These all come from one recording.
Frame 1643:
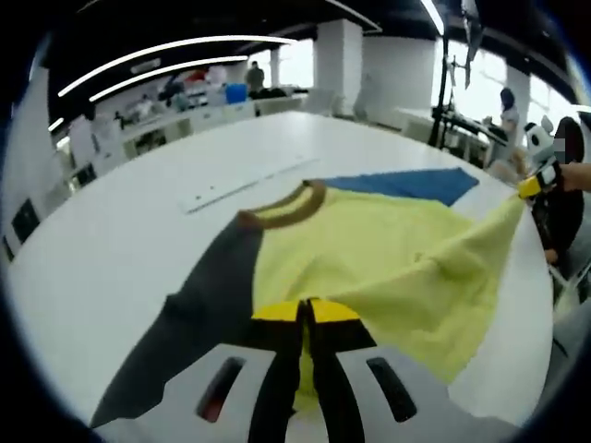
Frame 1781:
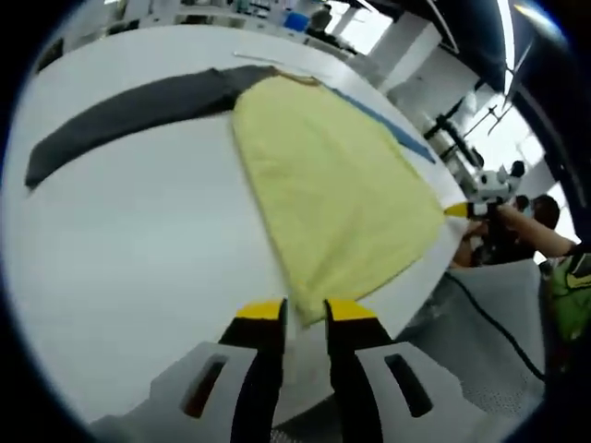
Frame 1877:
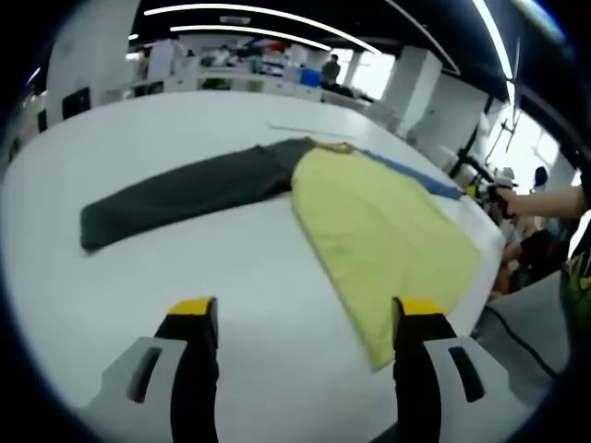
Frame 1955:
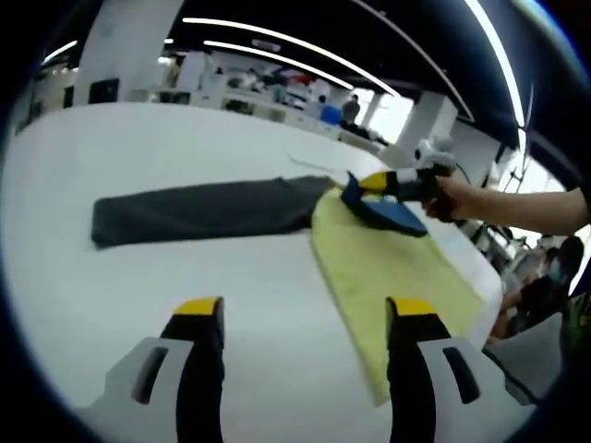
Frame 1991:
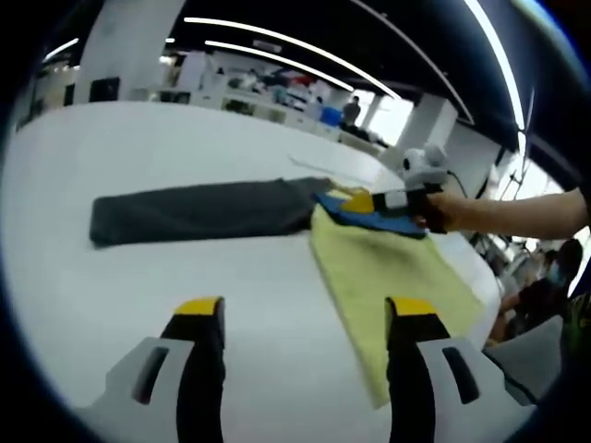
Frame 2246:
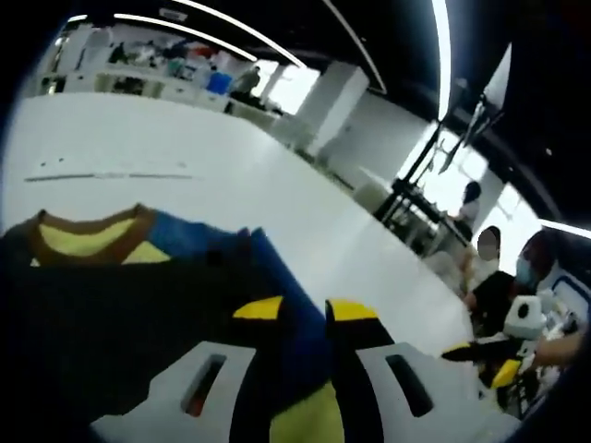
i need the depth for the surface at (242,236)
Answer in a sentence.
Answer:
It's 19.3cm away.
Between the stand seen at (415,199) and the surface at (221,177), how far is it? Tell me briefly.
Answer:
roughly 59.5cm
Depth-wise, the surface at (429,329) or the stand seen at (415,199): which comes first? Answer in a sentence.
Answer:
That's the surface at (429,329).
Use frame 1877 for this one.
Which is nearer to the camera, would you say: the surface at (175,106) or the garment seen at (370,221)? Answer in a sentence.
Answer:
It looks like the garment seen at (370,221) is nearer.
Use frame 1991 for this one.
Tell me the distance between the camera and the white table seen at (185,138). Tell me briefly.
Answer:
39.6cm.
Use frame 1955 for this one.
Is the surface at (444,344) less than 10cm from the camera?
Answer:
yes
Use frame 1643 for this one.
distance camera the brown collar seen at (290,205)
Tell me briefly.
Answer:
Roughly 26.1cm.
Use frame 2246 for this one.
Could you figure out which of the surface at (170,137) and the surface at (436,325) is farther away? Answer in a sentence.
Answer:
It would be the surface at (170,137).
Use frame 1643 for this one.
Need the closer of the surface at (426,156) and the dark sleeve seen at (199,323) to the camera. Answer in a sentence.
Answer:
The dark sleeve seen at (199,323) is closest.
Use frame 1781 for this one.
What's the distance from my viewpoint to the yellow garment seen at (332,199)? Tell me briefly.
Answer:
Depth: 19.4cm.
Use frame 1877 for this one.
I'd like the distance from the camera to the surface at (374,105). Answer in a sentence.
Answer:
It's about 222.7cm away.
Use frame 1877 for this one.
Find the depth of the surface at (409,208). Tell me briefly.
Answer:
Roughly 32.9cm from the viewpoint.
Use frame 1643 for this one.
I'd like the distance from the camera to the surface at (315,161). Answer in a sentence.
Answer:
It's 39.7cm away.
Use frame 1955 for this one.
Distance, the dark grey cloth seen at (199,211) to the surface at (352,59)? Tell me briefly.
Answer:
Around 577.7cm.
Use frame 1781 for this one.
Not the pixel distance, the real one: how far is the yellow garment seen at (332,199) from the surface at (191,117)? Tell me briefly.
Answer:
Best guess: 17.9cm.
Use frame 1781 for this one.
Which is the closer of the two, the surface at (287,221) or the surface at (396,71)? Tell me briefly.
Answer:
The surface at (287,221), it seems.
